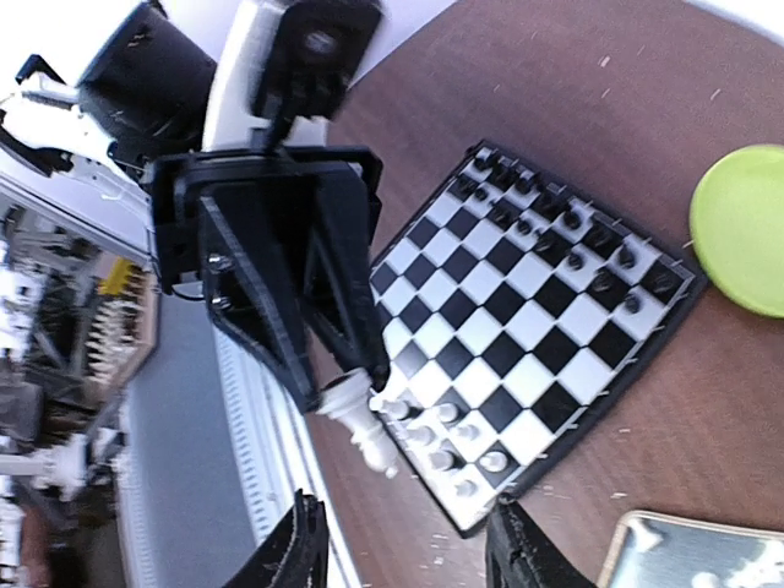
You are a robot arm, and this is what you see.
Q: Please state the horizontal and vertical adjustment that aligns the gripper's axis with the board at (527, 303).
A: The gripper should go 10.4 centimetres right and 5.6 centimetres down.
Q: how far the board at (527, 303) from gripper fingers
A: Close to 26.7 centimetres.
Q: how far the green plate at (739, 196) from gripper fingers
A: Close to 35.5 centimetres.
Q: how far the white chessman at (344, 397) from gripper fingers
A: Close to 4.0 centimetres.
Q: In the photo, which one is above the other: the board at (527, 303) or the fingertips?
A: In the photo, the board at (527, 303) is above the fingertips.
